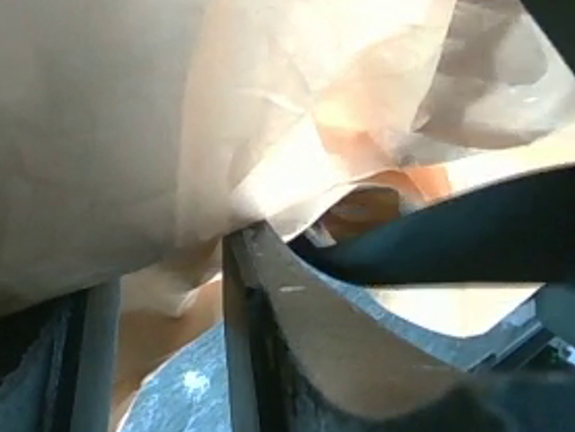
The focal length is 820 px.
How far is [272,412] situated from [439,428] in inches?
2.07

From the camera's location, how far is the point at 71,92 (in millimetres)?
97

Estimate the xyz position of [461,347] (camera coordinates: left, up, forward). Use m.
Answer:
(-0.091, -0.069, 0.462)

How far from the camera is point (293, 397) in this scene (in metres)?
0.08

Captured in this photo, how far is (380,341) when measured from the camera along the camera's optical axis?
0.09m

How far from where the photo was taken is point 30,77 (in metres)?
0.09

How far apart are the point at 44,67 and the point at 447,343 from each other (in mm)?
366

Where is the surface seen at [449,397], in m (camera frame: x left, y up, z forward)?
(-0.008, -0.009, 0.043)

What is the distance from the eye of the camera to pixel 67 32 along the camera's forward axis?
3.68 inches

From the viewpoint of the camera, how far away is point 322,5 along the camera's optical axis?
4.87 inches

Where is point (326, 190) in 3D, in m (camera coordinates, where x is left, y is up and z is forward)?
(-0.007, 0.005, 0.155)

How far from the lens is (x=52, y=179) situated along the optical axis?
0.10 meters

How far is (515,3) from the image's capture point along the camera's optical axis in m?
0.20

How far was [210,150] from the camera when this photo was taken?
12.0cm
